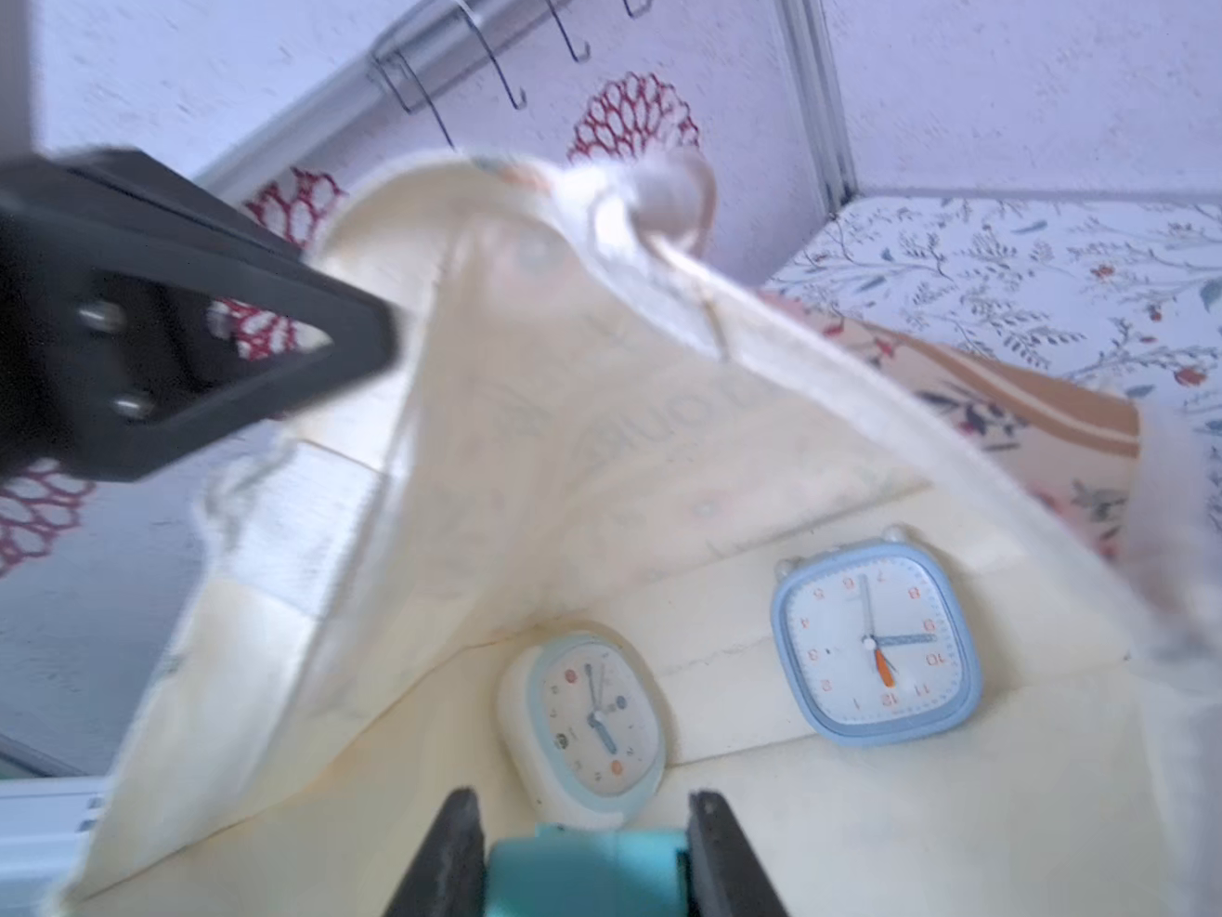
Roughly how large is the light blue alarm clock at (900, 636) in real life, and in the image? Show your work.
Real size: about 8.2 cm
Opposite edges: (786, 672), (964, 617)
Size in pixels = sqrt((964 - 786)^2 + (672 - 617)^2) = 186 px
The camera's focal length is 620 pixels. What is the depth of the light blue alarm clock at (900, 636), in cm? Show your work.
Distance = focal length * real size / size in pixels = 620 * 8.2 / 186 = 27.3 cm
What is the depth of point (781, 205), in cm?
74.6
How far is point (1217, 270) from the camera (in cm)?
44.3
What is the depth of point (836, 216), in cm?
73.3
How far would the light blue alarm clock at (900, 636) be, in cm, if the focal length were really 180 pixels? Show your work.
Distance = focal length * real size / size in pixels = 180 * 8.2 / 186 = 7.9 cm
